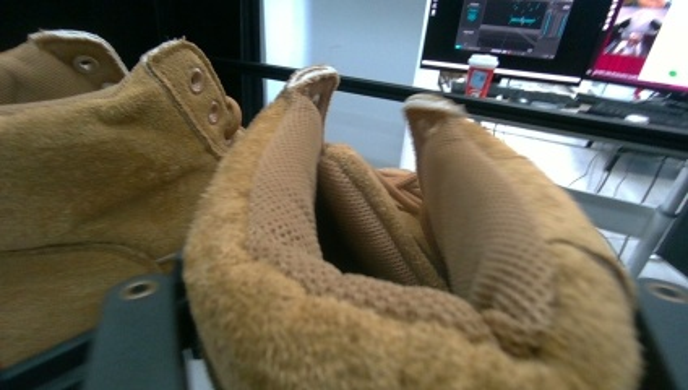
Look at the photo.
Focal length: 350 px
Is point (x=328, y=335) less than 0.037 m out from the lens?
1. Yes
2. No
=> 2
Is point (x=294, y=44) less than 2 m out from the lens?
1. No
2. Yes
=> 2
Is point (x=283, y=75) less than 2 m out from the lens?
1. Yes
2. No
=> 1
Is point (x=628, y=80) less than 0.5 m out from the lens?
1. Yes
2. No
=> 2
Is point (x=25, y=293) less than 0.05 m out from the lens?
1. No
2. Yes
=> 1
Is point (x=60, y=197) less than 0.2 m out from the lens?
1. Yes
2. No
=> 1
